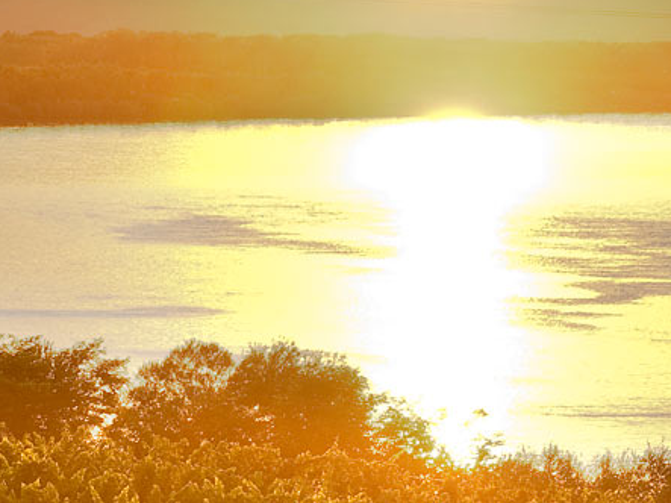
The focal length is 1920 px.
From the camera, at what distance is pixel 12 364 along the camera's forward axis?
57.7 meters

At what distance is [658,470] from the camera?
50.6 metres

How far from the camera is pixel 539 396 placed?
72.7m

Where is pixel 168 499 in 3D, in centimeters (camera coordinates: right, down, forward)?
(-357, 538, 4198)

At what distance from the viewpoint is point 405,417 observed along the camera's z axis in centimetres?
6083

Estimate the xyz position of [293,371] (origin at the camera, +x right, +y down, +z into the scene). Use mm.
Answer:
(-1273, 3519, 57228)

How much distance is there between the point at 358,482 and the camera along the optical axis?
147 feet

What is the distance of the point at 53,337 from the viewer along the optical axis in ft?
258

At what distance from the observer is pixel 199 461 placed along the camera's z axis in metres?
46.2

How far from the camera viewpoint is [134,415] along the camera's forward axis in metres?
57.1

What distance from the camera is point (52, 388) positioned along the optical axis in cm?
5759
